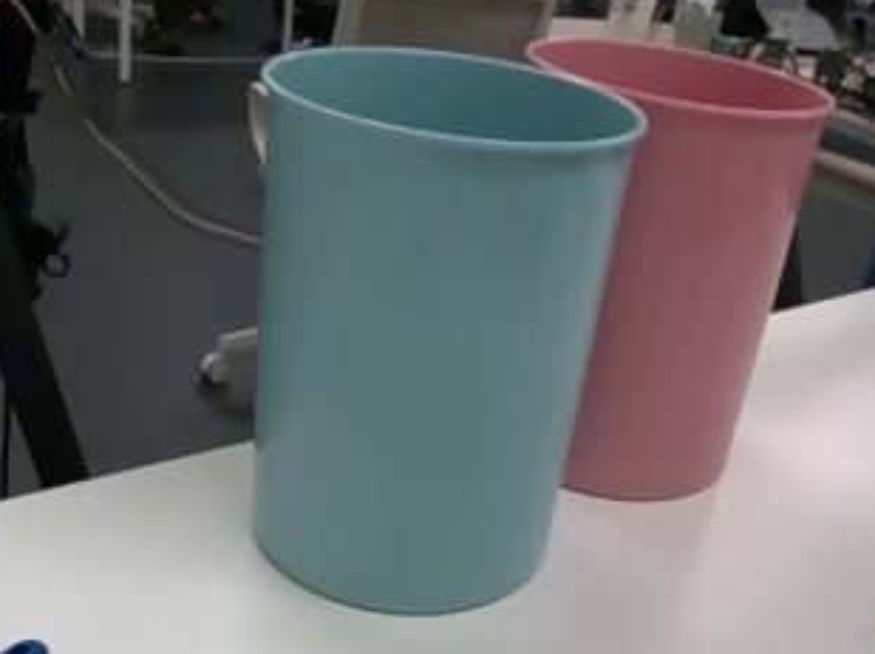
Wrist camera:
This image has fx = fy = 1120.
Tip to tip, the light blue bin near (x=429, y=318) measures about 25cm.
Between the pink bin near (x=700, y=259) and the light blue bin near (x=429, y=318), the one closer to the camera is the light blue bin.
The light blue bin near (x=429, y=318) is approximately 13cm in width.
